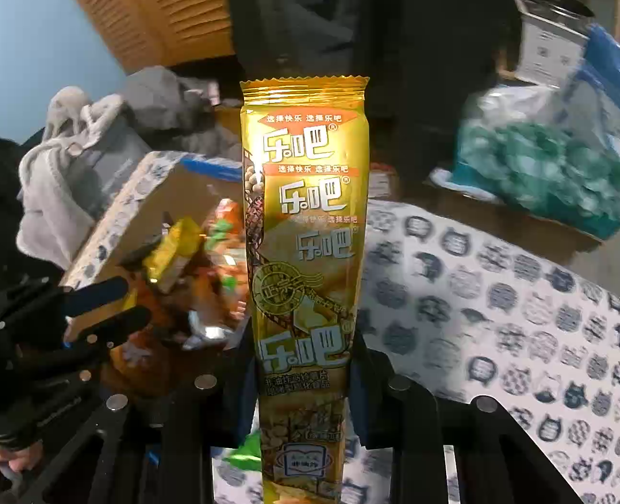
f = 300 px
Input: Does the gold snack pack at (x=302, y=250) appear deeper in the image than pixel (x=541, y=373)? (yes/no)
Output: no
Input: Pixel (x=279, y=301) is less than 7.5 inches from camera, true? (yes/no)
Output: yes
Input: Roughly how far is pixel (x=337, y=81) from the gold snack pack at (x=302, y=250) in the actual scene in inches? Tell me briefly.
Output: ~2.1 inches
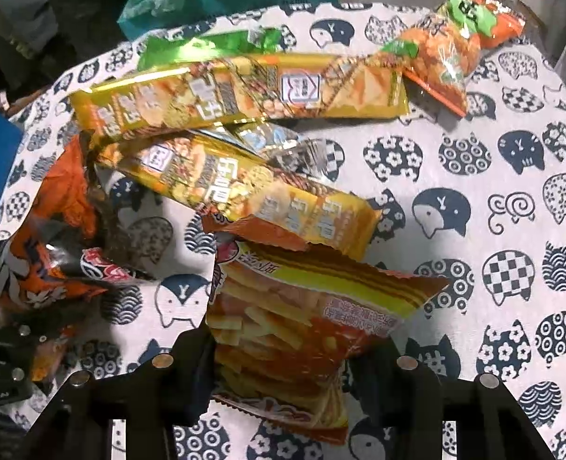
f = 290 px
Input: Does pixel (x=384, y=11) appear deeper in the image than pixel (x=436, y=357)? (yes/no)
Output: yes
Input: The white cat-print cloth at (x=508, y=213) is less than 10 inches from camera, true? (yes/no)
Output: yes
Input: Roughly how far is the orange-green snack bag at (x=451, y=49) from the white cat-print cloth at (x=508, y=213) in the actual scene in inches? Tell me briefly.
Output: ~4.6 inches
